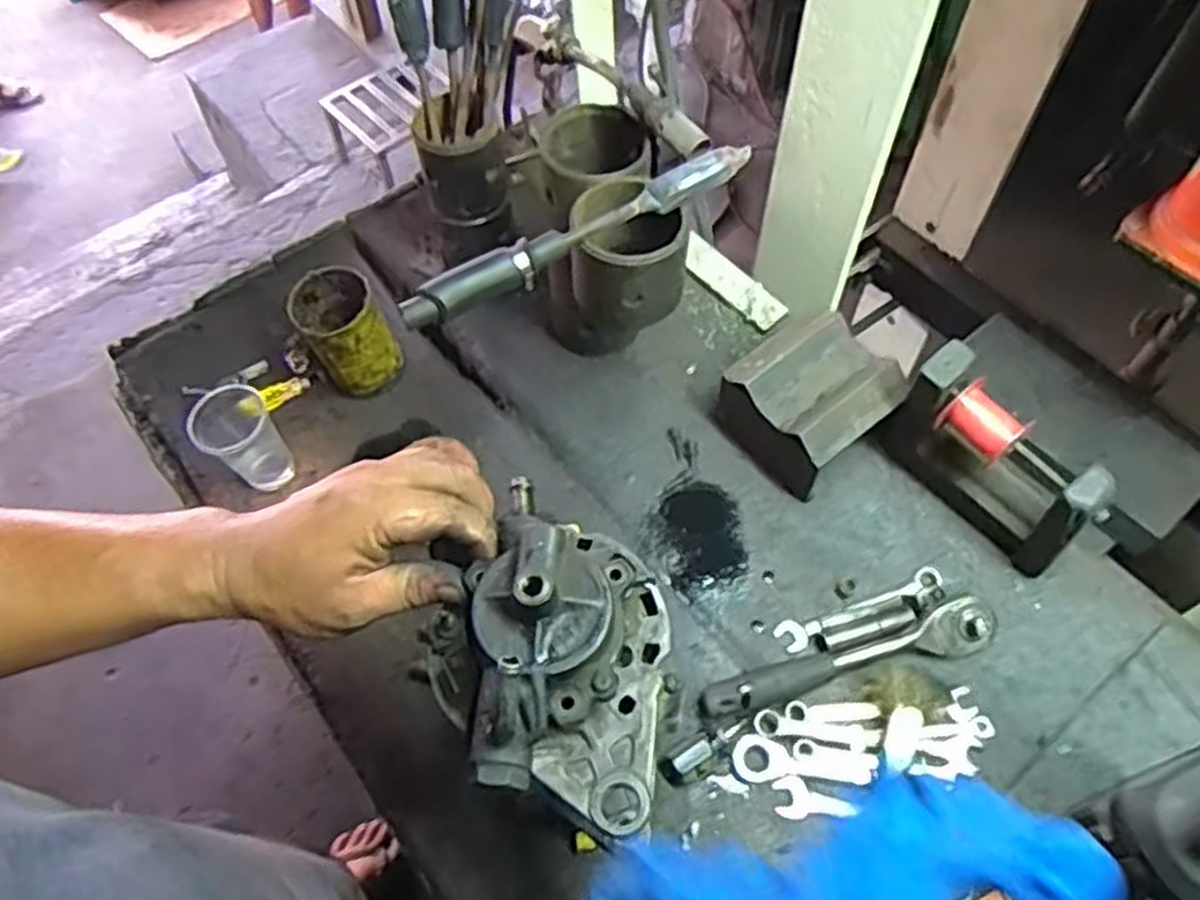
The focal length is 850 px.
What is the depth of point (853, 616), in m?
0.706
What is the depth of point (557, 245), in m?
0.605
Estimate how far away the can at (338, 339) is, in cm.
81.5
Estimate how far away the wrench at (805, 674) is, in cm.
67.5
